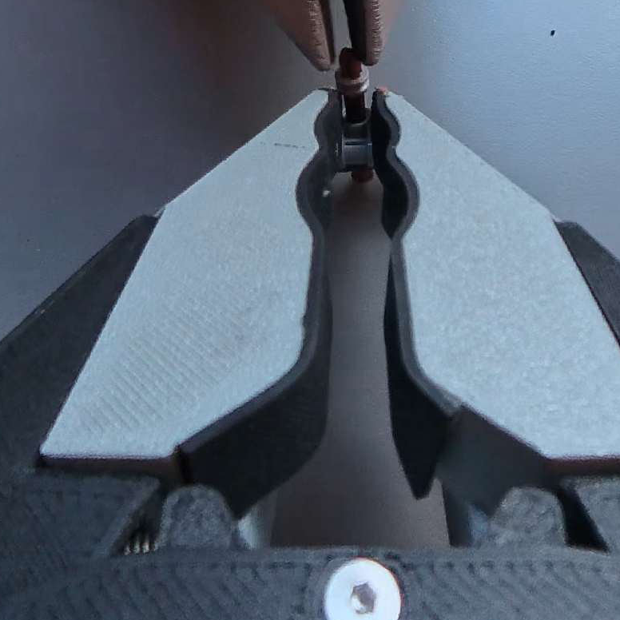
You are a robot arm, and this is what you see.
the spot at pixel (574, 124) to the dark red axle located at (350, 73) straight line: 2.7 in.
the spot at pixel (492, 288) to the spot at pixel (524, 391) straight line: 0.6 in.
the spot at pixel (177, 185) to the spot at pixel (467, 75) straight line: 3.3 in.
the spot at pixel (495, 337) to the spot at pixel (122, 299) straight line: 1.8 in.
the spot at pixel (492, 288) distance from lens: 3.3 in.
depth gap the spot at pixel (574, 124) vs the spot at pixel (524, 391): 3.3 in.
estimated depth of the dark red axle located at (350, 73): 5.0 in.
